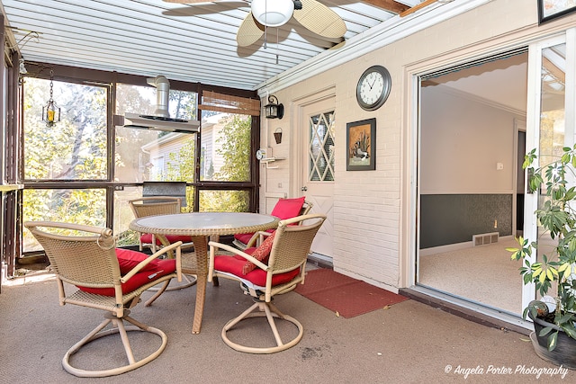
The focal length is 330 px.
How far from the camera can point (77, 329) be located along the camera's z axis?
243 cm

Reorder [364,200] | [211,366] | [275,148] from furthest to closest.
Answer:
[275,148], [364,200], [211,366]

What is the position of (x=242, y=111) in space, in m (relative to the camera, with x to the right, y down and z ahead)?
(-0.75, -1.33, 5.42)

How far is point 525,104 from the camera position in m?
5.51

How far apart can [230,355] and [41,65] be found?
4.36 meters

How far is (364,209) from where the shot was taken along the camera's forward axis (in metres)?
3.60

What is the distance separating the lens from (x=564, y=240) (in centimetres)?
189

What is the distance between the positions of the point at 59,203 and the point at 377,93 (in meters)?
4.18

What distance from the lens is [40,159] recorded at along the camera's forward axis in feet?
13.8

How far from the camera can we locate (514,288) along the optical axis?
320 cm

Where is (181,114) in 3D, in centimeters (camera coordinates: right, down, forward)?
(-164, -119, 505)

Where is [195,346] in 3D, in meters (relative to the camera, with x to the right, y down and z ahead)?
(-0.61, 1.02, 2.18)

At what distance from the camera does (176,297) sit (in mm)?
3125

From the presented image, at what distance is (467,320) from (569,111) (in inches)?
65.2

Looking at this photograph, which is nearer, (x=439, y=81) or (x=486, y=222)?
(x=439, y=81)

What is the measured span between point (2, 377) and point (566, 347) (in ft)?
10.5

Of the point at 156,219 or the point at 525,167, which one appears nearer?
the point at 525,167

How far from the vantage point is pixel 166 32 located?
349 cm

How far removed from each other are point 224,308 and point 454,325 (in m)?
1.85

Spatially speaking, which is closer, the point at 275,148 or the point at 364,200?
the point at 364,200

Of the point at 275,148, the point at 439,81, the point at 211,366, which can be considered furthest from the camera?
the point at 275,148

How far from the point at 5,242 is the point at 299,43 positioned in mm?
4009

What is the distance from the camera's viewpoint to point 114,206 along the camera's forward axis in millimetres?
4594
